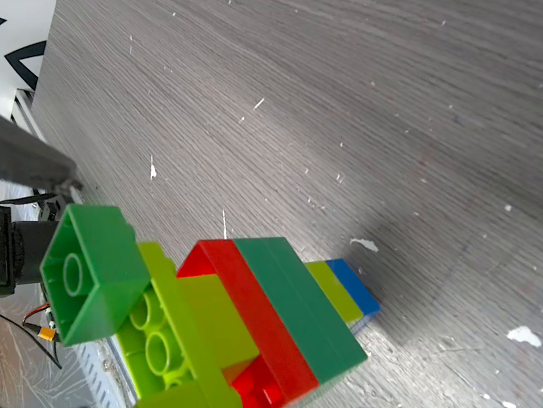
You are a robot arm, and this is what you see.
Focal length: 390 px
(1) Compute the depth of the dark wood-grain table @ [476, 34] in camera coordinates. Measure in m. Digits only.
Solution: 0.188
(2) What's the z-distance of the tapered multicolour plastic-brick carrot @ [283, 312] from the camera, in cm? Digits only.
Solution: 15.1
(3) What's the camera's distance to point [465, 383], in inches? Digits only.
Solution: 7.3
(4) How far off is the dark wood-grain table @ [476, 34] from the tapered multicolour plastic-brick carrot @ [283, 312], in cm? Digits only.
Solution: 14.5
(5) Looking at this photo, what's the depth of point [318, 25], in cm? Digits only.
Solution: 24.1
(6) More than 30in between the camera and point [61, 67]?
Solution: nope
